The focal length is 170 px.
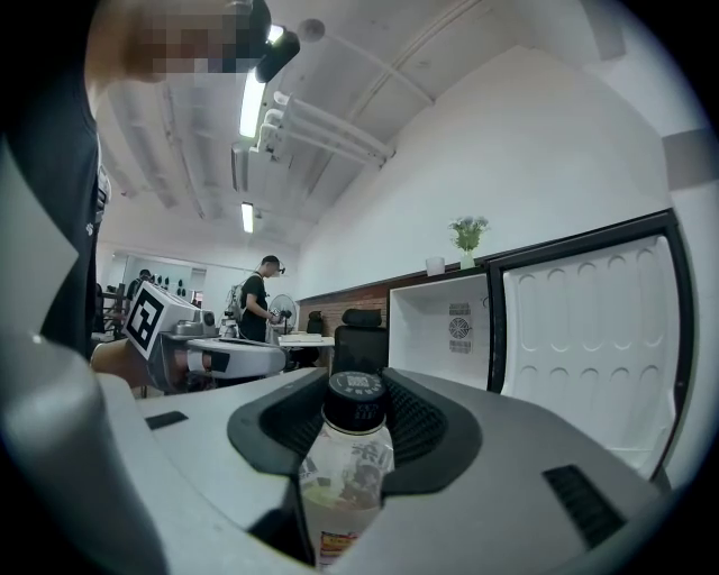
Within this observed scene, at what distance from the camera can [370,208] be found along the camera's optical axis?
6.215 ft

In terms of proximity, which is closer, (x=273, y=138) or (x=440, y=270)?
(x=440, y=270)

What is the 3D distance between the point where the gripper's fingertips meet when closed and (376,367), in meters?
1.235

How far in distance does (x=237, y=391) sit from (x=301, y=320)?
4.413 m

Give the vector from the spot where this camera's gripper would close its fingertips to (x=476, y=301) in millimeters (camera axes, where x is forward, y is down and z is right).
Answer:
(468, 11, 459)

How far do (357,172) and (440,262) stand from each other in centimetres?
232.8

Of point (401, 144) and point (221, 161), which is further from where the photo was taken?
point (221, 161)

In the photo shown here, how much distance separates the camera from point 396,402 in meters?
0.082

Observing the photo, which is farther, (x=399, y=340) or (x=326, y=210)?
(x=326, y=210)

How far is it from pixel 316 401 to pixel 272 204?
3.933 metres

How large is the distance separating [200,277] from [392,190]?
17.093ft

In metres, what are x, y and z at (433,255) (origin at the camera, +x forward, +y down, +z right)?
(1.112, -0.204, 0.512)

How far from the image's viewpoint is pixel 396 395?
8.3cm

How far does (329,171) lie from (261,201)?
1565 mm

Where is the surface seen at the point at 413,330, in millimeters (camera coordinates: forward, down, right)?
(724, 205, 245)

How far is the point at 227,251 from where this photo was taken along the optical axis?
13.071 feet

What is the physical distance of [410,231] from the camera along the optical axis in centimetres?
132.0

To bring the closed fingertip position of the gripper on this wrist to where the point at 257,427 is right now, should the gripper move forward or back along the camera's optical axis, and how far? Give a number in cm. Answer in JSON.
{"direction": "back", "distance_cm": 6.7}

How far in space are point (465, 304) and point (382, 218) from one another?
4.335 ft

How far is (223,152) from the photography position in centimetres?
191.8

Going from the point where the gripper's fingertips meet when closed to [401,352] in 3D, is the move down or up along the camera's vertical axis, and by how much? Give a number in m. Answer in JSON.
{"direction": "down", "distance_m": 0.229}

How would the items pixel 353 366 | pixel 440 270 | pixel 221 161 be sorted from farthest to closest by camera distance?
pixel 221 161, pixel 353 366, pixel 440 270

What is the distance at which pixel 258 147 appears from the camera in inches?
57.30

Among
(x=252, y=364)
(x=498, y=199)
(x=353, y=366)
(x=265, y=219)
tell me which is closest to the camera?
(x=252, y=364)

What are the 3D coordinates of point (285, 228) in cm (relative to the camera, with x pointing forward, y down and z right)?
(404.7, -145.1, -187.9)

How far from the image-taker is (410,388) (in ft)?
0.246

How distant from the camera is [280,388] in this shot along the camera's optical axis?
69 mm
